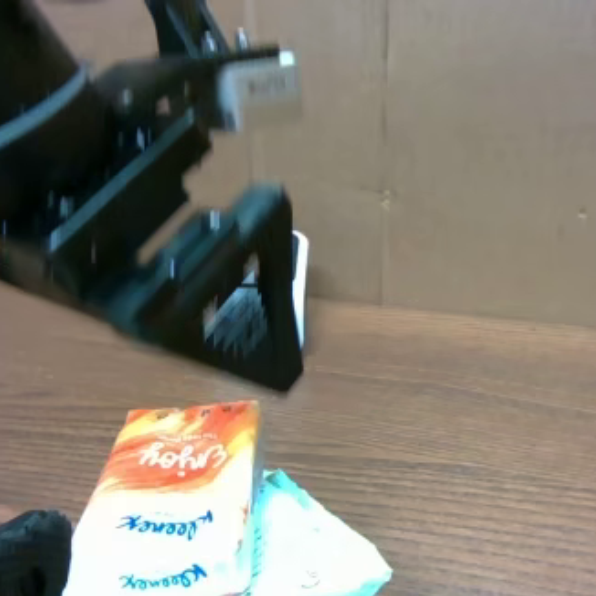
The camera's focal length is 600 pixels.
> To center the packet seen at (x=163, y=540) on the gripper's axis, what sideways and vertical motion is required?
5.8 cm to the left and 6.1 cm down
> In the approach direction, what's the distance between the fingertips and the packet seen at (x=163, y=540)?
6.3 cm
